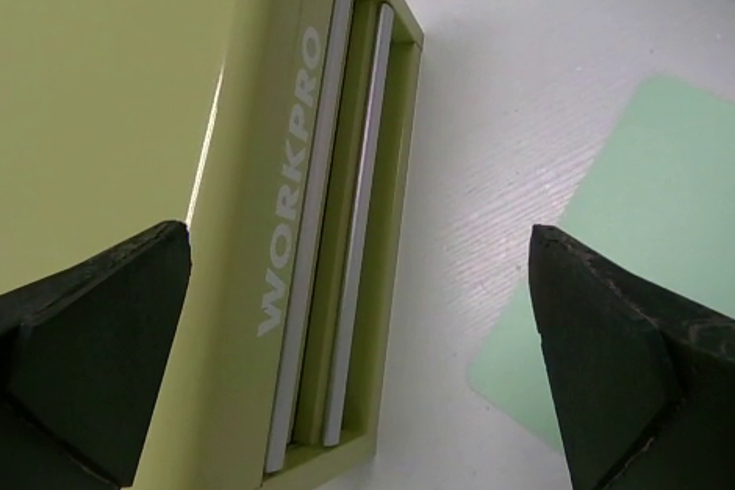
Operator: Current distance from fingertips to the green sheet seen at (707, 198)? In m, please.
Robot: 0.273 meters
